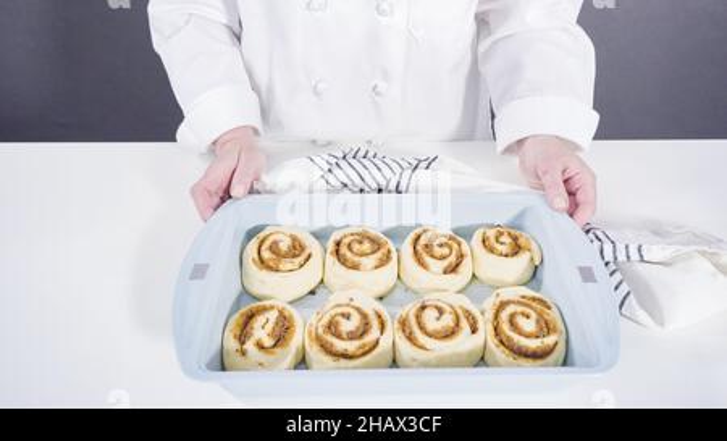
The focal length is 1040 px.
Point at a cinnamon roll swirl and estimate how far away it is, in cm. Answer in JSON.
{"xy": [349, 333], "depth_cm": 92.3}
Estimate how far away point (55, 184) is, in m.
1.131
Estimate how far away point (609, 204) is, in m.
1.106
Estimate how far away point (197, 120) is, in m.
1.113
